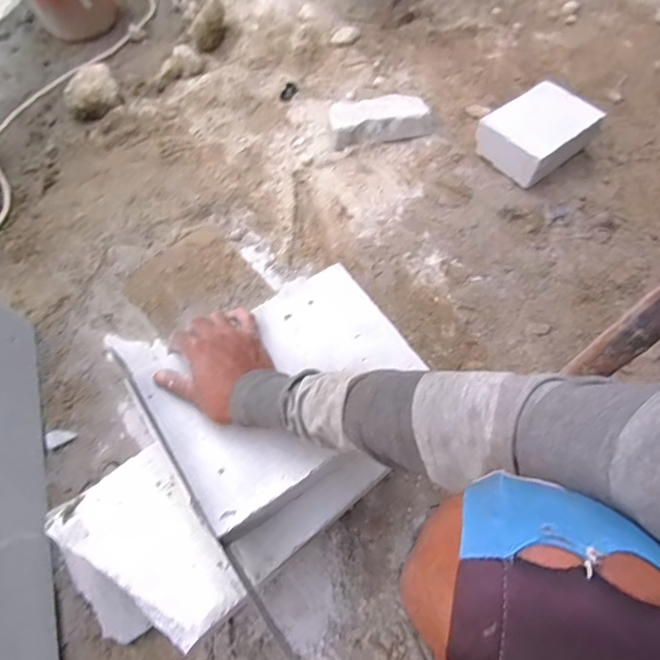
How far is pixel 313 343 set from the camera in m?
0.542

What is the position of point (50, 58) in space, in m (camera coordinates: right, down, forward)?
(-0.750, -0.730, 1.273)

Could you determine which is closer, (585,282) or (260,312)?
(260,312)

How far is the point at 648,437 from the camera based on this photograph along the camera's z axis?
0.234 meters

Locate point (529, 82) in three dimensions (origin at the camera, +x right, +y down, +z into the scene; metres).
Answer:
(0.464, -0.577, 1.104)

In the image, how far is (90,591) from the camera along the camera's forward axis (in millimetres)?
602

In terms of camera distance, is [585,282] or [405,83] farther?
[405,83]

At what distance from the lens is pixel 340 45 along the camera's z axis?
1185mm

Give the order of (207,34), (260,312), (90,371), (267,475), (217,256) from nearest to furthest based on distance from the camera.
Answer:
1. (267,475)
2. (260,312)
3. (90,371)
4. (217,256)
5. (207,34)

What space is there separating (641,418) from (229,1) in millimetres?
1551

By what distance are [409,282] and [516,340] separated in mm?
206

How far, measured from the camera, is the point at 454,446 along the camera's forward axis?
13.28 inches

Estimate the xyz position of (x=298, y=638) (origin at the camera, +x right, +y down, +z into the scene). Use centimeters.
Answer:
(-3.9, 38.3, 58.8)

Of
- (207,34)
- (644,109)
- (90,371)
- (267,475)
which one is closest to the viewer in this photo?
(267,475)

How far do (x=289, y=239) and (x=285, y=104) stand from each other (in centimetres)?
41.4

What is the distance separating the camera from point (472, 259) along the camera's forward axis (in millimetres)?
861

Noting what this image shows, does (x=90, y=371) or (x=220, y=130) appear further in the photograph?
(x=220, y=130)

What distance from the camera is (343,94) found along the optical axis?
3.581ft

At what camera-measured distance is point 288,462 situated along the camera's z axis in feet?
1.566

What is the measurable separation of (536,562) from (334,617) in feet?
1.575

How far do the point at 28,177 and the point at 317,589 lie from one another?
104.2cm

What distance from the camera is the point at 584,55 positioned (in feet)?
3.666

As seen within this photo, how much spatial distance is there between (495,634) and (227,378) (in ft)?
1.102
